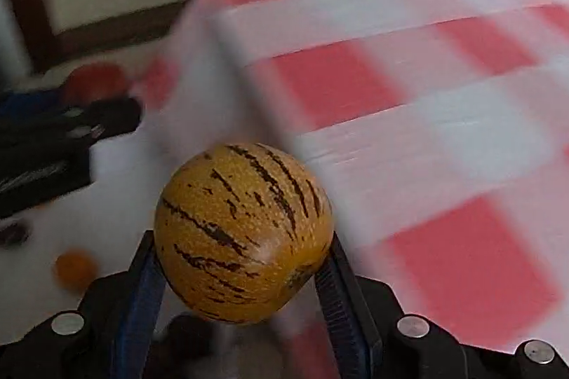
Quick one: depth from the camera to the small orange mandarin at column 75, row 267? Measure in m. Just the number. 0.354
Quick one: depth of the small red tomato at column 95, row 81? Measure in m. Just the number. 0.209
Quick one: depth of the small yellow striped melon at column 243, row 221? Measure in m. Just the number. 0.097
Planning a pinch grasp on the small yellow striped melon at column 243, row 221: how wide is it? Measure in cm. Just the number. 4.5
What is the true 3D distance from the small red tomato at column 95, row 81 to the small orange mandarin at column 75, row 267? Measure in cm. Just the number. 21.8
